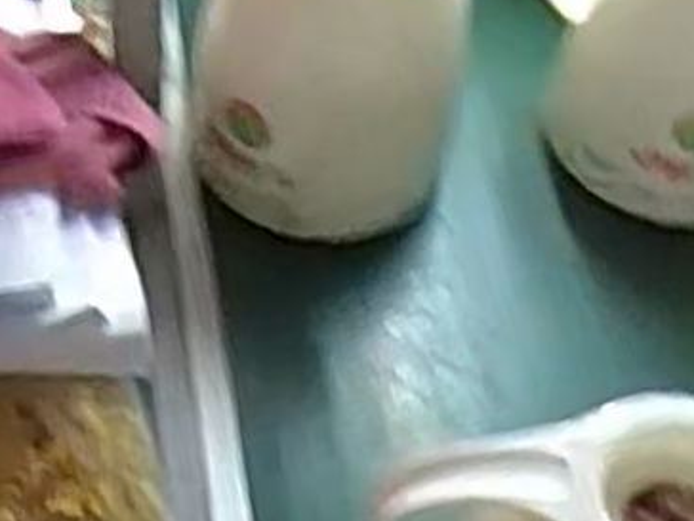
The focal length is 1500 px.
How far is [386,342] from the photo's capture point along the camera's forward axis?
77.8 cm

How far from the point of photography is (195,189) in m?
0.780

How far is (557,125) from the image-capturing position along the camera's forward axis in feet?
2.681

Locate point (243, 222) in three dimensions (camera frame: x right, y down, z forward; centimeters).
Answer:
(-5.5, -2.0, 79.4)

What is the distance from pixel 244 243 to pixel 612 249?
0.204 meters

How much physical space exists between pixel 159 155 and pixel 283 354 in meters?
0.176

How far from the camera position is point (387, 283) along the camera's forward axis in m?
0.800

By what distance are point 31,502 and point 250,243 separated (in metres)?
0.218

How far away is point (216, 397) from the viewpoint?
702 millimetres

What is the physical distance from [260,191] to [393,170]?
0.235 feet

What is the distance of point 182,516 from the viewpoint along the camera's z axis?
2.237 feet

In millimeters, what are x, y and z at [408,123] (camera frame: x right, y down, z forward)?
(28, -64, 706)

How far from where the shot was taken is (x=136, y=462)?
67.2 cm

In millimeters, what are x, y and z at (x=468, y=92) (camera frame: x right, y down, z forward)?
(67, -94, 863)

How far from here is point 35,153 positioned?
63.1 cm

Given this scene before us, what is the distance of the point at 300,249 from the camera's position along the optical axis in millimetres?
804

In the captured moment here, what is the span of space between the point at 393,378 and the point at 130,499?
17.1 cm
